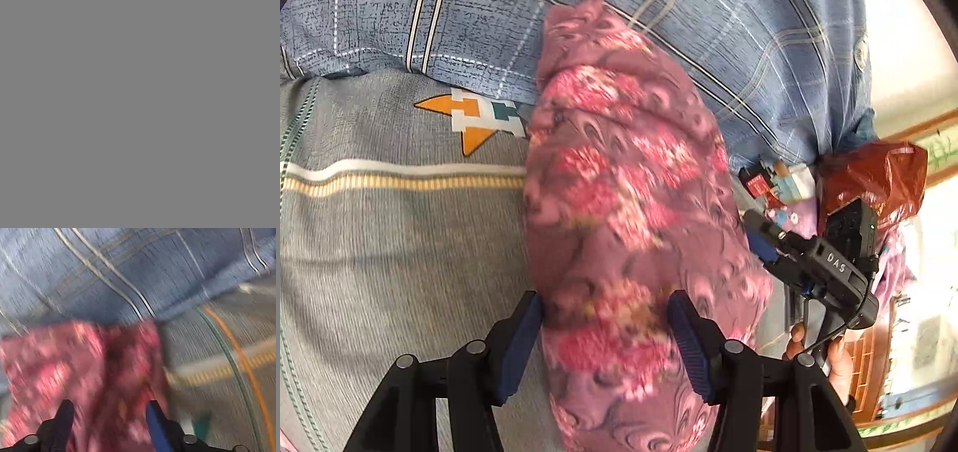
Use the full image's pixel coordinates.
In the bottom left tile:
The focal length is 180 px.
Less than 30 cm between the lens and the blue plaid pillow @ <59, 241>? yes
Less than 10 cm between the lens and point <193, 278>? no
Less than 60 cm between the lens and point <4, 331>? yes
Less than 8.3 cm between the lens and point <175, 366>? no
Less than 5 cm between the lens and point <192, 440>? no
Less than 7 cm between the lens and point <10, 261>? no
